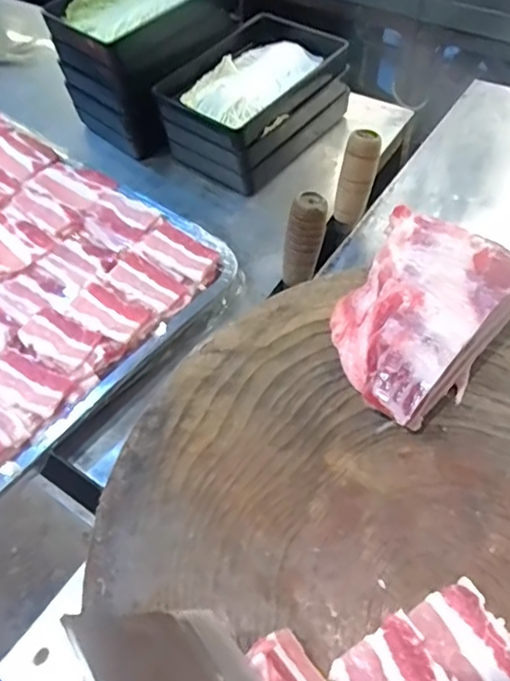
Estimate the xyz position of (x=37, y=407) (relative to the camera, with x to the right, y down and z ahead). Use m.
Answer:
(-0.171, 0.052, 0.446)

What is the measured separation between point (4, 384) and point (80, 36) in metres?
0.414

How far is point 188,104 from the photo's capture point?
596mm

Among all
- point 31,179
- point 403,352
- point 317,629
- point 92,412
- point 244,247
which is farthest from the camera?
point 31,179

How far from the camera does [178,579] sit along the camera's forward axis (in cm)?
31.1

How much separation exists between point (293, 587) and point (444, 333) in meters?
0.163

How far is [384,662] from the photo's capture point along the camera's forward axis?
27.7 cm

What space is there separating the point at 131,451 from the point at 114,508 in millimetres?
36

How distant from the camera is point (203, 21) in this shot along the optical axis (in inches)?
24.34

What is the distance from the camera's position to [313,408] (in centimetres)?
36.4

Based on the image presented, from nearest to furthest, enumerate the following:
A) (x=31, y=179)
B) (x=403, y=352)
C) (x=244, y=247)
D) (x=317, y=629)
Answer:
1. (x=317, y=629)
2. (x=403, y=352)
3. (x=244, y=247)
4. (x=31, y=179)

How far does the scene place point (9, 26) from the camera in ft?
7.086

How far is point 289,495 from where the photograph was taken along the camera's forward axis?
33.3 cm

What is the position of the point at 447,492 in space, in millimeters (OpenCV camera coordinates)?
(109, 86, 328)

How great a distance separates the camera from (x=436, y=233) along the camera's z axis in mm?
382

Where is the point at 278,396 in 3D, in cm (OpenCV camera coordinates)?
(1.5, 3.6, 36.9)

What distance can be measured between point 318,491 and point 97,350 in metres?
0.235

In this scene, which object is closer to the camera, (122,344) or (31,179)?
(122,344)

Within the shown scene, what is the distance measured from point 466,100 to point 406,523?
22.32 inches

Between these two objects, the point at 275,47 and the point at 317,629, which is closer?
the point at 317,629

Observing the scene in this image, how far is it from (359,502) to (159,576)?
118mm

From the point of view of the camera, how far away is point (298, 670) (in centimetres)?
26.7

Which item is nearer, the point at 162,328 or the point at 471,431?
the point at 471,431
